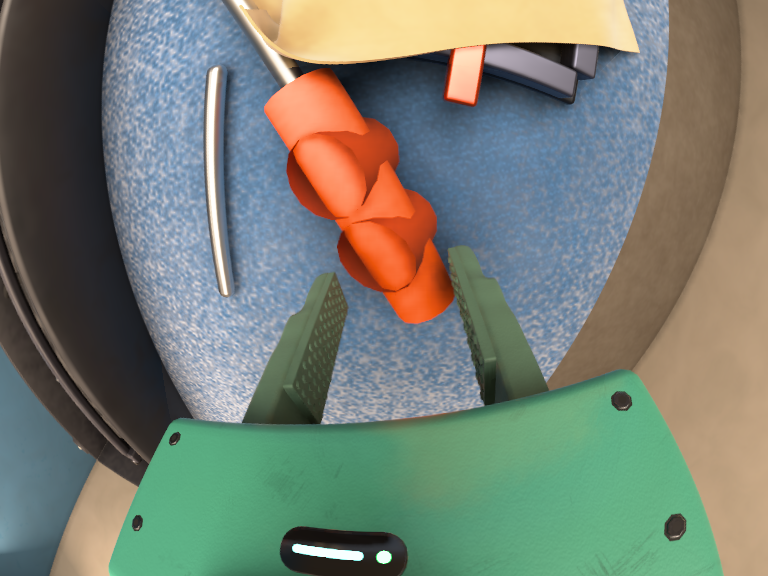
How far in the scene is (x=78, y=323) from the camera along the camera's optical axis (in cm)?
12.0

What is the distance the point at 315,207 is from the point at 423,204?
0.162 feet

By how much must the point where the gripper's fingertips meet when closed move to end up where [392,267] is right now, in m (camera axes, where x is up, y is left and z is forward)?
(0.000, 0.002, -0.022)

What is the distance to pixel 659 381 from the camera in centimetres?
101.2

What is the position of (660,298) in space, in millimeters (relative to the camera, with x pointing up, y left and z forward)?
(-53, -1384, 978)

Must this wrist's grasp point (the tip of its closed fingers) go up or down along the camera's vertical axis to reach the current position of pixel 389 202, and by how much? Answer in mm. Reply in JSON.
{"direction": "up", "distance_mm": 25}

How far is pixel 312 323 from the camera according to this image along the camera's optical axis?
0.339 ft

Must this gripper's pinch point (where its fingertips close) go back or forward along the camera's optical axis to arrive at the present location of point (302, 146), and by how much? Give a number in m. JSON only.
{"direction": "back", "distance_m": 0.047}

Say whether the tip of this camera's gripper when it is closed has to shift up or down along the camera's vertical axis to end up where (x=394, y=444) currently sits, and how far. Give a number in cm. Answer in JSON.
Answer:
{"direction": "down", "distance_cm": 3.5}

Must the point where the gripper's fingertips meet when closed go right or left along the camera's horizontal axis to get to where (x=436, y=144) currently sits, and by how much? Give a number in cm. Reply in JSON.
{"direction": "right", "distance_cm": 1.9}

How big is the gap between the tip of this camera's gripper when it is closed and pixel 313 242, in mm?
49

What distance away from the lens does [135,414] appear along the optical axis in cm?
17.7

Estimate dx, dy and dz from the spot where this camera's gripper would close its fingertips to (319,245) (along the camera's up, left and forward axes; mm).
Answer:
(15, 41, 11)

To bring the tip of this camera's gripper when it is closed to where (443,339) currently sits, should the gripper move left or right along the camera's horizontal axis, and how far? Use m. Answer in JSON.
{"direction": "right", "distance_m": 0.034}

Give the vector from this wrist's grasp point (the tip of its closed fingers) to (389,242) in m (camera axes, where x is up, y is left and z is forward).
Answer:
(0.010, 0.003, -0.028)

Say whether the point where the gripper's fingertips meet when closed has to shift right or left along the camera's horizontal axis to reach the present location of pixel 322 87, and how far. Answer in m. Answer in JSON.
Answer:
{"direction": "left", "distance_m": 0.029}

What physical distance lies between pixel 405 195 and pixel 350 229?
28mm

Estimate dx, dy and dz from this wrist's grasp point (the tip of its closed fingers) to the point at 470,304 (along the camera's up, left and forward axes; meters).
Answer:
(-0.014, -0.022, -0.056)

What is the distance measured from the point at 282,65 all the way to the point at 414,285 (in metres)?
0.11

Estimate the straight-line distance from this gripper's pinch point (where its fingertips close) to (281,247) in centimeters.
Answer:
6.7
